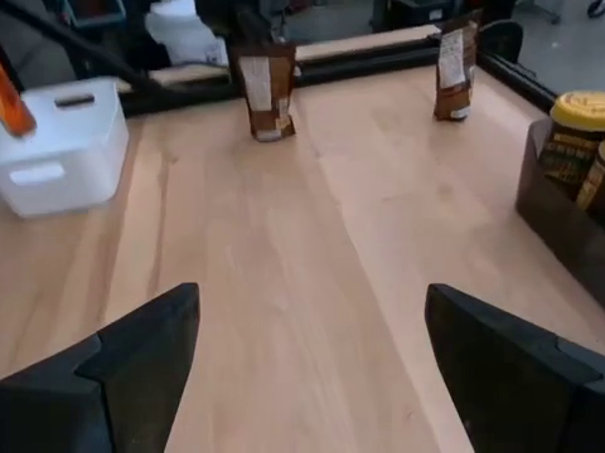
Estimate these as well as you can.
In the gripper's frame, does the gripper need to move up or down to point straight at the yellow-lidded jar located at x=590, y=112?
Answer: up
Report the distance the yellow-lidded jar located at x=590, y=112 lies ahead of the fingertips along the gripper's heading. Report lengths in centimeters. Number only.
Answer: 22.1
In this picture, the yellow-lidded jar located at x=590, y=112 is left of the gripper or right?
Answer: right
